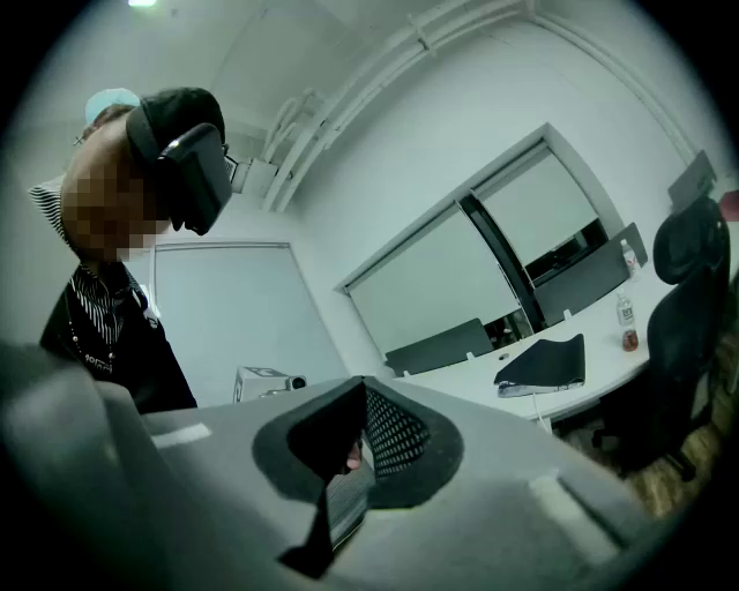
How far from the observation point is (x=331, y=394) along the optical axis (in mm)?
82

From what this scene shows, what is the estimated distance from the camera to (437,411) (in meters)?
0.067

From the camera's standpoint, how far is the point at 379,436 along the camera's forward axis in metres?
0.082

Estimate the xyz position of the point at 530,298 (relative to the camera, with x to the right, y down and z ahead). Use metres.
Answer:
(0.580, 0.017, 0.494)

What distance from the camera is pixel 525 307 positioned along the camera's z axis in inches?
20.02

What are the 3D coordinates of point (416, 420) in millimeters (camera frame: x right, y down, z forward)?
(20, 54, 63)

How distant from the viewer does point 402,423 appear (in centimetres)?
7.0

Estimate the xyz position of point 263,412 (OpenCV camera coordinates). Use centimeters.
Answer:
(-4.2, 4.8, 5.6)

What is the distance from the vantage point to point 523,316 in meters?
0.532

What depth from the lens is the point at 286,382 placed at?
7.79 inches

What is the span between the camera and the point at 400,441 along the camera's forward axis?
69 millimetres

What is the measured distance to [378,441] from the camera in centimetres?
8.3
